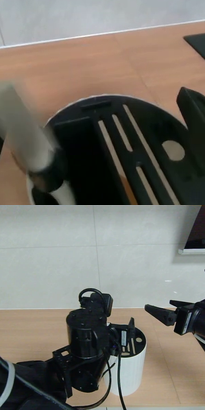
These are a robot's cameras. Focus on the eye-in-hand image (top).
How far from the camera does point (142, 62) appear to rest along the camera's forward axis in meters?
0.540

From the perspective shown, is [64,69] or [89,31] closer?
[64,69]

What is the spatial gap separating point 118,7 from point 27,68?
29.2cm

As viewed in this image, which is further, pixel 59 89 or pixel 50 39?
pixel 50 39

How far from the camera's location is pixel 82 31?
2.021ft

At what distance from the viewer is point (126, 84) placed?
477 mm

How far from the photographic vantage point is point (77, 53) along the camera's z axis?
0.555 metres

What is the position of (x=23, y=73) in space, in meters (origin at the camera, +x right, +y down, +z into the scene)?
(-0.179, -0.066, 0.492)

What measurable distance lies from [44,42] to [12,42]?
8.5 centimetres

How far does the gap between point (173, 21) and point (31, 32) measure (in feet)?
1.385

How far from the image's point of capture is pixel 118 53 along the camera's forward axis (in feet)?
1.844

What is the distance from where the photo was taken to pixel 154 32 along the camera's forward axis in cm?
64.8

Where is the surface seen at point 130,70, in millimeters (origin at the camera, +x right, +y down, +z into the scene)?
(61, -74, 518)

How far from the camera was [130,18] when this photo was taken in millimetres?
639

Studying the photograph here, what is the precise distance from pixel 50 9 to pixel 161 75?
0.310m

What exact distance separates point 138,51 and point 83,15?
0.172m

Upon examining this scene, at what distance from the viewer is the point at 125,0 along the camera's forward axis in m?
0.589

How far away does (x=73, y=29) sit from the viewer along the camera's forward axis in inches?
23.74

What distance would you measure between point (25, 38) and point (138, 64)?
0.990 ft

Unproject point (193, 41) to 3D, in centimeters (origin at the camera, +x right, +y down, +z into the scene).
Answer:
(24.0, -16.2, 61.6)
